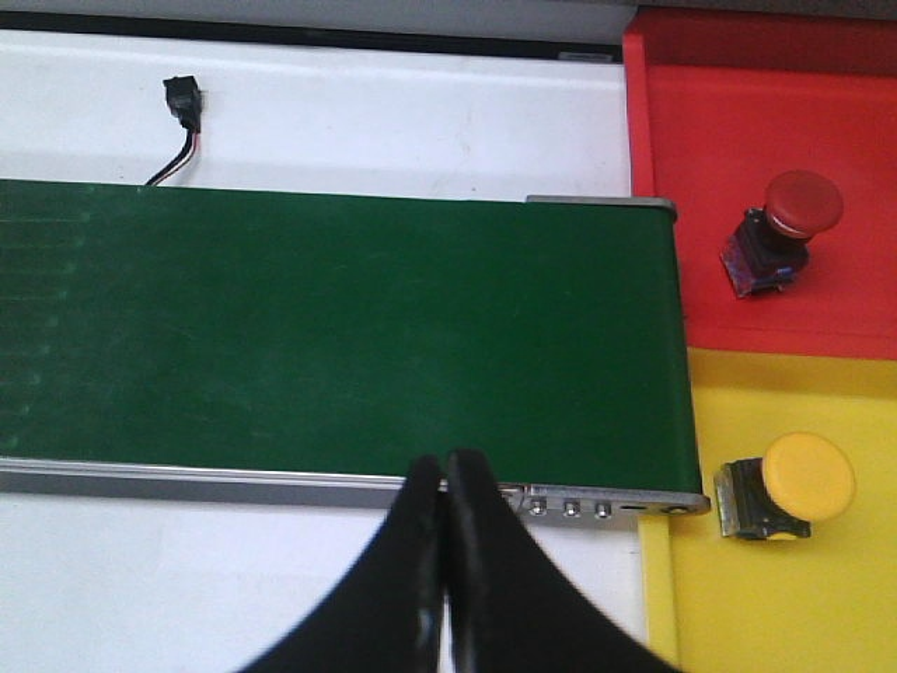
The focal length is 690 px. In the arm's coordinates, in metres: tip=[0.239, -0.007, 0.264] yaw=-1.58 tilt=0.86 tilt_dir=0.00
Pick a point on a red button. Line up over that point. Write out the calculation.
Red button: pixel (805, 204)
Going straight down, the gripper lands at: (469, 635)
Gap right in the picture ≈ 0.178 m
Gap up in the picture ≈ 0.193 m
Picture right, in the arm's axes = (cos(yaw), sin(yaw)) = (cos(-1.58), sin(-1.58)) = (-0.009, -1.000)
Picture up, in the arm's axes = (-sin(yaw), cos(yaw)) = (1.000, -0.009)
Move = gap right × picture right + gap up × picture up = 0.178 × (-0.009, -1.000) + 0.193 × (1.000, -0.009) = (0.191, -0.180) m
New position = tip + move = (0.239, -0.007) + (0.191, -0.180) = (0.430, -0.187) m
Length of the move = √(0.191² + (-0.180)²) = 0.262 m
Already lined up (within 0.02 m)? 0.262 ≥ 0.02, so no
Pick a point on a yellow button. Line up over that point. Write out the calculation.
Yellow button: pixel (808, 476)
Going straight down, the gripper lands at: (469, 635)
Gap right in the picture ≈ 0.146 m
Gap up in the picture ≈ 0.053 m
Picture right, in the arm's axes = (cos(yaw), sin(yaw)) = (cos(-1.58), sin(-1.58)) = (-0.009, -1.000)
Picture up, in the arm's axes = (-sin(yaw), cos(yaw)) = (1.000, -0.009)
Move = gap right × picture right + gap up × picture up = 0.146 × (-0.009, -1.000) + 0.053 × (1.000, -0.009) = (0.052, -0.146) m
New position = tip + move = (0.239, -0.007) + (0.052, -0.146) = (0.291, -0.153) m
Length of the move = √(0.052² + (-0.146)²) = 0.155 m
Already lined up (within 0.02 m)? 0.155 ≥ 0.02, so no
